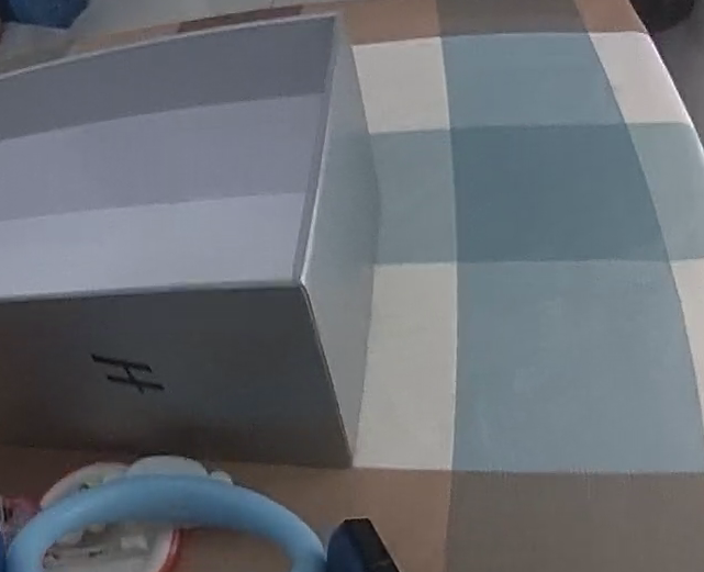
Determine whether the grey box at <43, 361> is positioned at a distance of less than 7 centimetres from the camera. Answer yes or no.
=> No.
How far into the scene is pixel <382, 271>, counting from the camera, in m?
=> 0.192 metres.
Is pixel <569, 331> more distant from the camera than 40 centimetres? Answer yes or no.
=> No.
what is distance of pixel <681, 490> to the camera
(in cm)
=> 13.8 centimetres.
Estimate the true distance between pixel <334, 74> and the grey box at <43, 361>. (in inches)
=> 3.6 inches.
